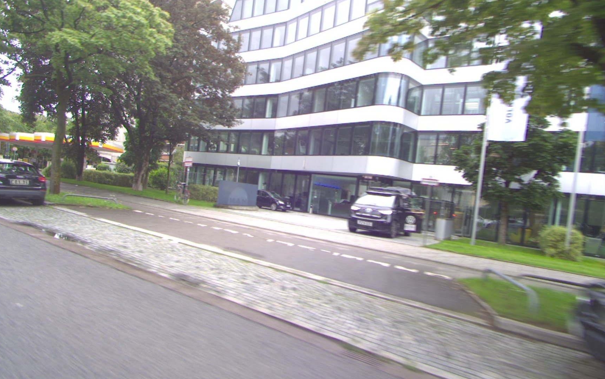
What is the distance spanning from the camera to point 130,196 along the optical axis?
19417 millimetres

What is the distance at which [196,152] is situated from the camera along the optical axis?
1422 inches

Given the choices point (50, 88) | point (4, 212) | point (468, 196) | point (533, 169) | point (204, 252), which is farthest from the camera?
point (50, 88)

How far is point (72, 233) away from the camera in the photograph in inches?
336

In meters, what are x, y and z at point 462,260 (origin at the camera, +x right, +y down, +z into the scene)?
(4.56, 1.95, 9.73)

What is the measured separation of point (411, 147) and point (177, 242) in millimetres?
19892

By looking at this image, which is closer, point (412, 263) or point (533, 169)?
point (412, 263)

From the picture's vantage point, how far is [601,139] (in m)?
5.38

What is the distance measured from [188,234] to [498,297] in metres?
7.73

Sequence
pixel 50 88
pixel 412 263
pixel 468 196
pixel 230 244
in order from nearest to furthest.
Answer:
1. pixel 412 263
2. pixel 230 244
3. pixel 468 196
4. pixel 50 88

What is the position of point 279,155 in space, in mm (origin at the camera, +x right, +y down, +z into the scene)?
(-2024, -2815, 30358)

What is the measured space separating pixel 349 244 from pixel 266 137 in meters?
22.9

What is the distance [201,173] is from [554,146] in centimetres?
3035

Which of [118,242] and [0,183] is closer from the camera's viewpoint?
[118,242]

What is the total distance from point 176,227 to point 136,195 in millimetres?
11298

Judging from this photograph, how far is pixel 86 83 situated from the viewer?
1604cm

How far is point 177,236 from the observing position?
934 cm

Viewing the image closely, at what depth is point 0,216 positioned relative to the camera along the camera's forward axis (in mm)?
9775

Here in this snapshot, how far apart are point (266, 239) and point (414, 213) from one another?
7223 millimetres

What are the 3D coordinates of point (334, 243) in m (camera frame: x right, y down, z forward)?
(0.98, 1.58, 10.53)

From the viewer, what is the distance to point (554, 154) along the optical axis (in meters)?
15.8

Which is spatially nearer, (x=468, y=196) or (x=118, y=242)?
(x=118, y=242)

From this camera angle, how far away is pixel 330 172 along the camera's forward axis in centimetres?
2634
